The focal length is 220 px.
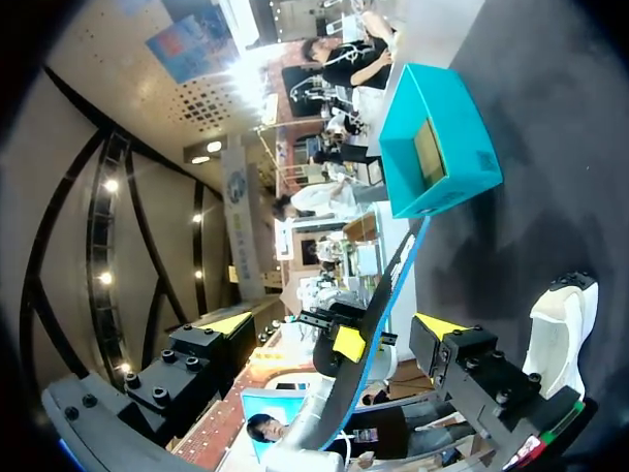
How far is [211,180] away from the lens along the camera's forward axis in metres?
6.20

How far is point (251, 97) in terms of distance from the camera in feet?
15.98

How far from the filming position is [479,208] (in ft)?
1.25

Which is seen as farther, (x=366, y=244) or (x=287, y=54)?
(x=287, y=54)

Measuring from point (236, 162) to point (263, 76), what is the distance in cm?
265.5

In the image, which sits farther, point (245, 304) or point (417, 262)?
point (245, 304)

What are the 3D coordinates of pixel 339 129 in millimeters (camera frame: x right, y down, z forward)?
(485, -2236, 4161)

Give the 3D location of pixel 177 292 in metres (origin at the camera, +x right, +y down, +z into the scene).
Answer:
(-3.558, 1.425, 4.645)

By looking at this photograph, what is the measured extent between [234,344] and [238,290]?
24.132 ft

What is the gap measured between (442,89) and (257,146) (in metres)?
6.58

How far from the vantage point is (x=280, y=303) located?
669.3 centimetres

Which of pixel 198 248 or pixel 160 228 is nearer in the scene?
pixel 160 228

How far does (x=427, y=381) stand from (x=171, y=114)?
25.124ft

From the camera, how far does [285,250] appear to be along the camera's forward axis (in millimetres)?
6713

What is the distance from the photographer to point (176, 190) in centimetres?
528.2

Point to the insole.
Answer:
(390,284)

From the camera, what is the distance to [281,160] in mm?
6386

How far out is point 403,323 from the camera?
1.20 meters
